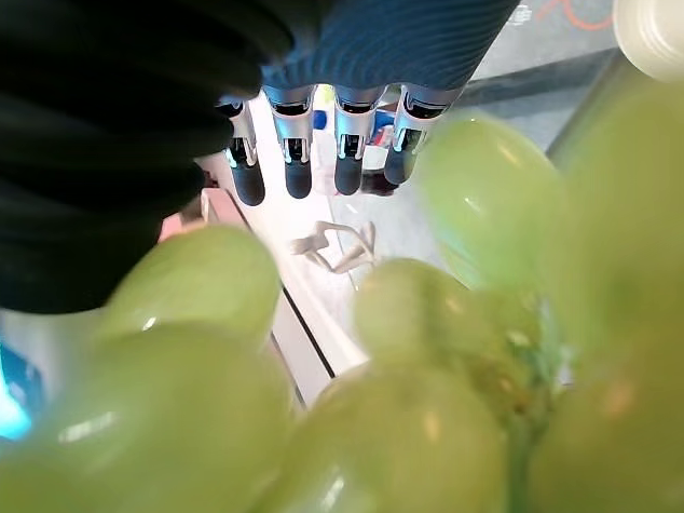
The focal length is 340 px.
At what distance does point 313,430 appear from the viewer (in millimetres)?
116

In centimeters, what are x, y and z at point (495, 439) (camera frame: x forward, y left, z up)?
(10.3, -4.6, -5.5)

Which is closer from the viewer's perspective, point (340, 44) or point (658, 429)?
point (340, 44)

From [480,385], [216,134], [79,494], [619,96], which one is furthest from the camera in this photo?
[619,96]

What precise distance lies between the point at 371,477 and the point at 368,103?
0.450 feet

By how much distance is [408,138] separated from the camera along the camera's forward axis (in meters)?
0.164

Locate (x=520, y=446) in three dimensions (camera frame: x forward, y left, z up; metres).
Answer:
(0.103, -0.054, -0.057)

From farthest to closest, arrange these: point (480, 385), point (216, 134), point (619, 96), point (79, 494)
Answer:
point (619, 96)
point (480, 385)
point (79, 494)
point (216, 134)

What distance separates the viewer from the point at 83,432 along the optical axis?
0.092m

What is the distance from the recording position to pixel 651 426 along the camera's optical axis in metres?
0.127

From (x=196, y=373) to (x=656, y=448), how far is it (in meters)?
0.161

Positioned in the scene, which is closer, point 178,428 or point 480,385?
point 178,428

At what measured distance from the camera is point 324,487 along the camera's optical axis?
8.3 cm

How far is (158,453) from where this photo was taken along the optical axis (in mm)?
73

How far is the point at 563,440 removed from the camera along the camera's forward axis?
0.103 meters

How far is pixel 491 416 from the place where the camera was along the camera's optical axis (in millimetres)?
109

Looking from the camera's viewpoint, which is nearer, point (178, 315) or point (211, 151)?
point (211, 151)

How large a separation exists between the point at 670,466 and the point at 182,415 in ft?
0.526

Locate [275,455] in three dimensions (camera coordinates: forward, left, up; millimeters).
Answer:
(89, 18, -53)

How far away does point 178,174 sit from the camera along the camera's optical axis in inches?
2.60

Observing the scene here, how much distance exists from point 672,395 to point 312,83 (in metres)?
0.172

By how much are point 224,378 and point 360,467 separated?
2.24 inches
